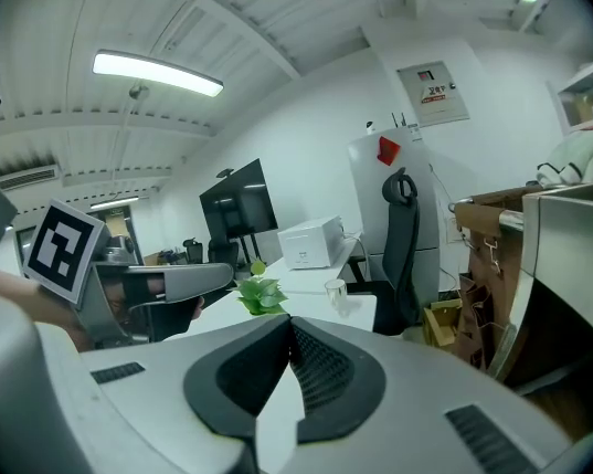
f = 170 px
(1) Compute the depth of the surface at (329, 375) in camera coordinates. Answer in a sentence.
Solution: From the viewpoint of this photo, the surface at (329, 375) is 6.6 cm away.
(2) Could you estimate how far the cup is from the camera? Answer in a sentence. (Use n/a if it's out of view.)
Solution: Seen from the camera, the cup lies at a depth of 56.4 cm.
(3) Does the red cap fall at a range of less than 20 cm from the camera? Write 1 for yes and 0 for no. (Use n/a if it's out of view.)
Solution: n/a
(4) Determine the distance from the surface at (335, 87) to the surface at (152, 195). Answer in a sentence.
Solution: distance from the surface at (335, 87) to the surface at (152, 195) is roughly 542.8 cm
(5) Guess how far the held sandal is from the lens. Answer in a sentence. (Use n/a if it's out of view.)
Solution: n/a
